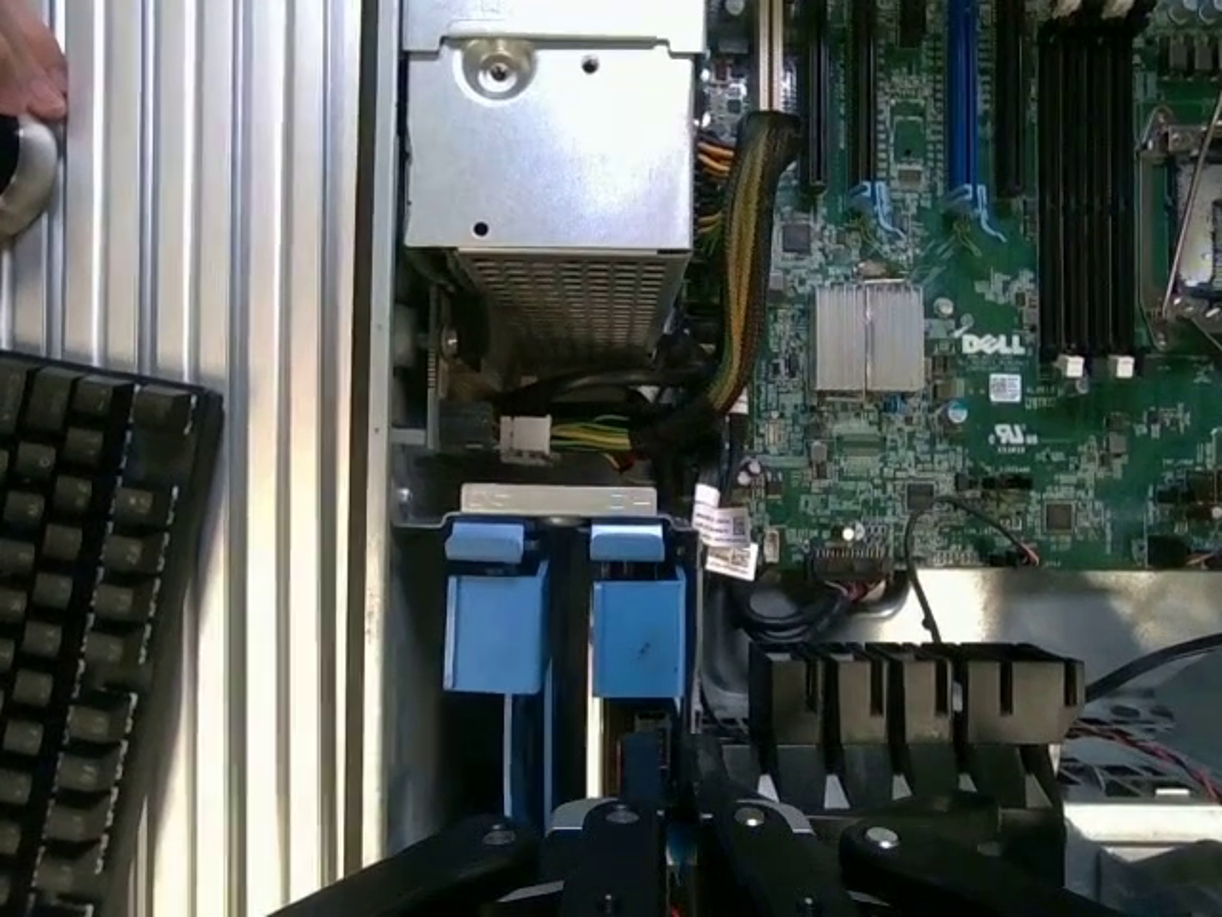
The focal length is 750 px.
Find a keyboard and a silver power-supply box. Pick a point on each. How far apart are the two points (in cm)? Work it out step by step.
Keyboard: pixel (86, 633), depth ~ 29.2 cm
Silver power-supply box: pixel (543, 132), depth ~ 16.1 cm
Gap in the image plane ~ 23.5 cm
Depth gap = 29.2 - 16.1 = 13.1 cm
Total distance = sqrt(gap in the image plane**2 + depth gap**2) = sqrt(23.5**2 + 13.1**2) = 26.9 cm
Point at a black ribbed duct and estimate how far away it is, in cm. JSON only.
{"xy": [919, 705], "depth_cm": 23.0}
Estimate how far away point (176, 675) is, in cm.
32.4
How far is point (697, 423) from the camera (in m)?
0.24
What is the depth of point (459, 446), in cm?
19.3
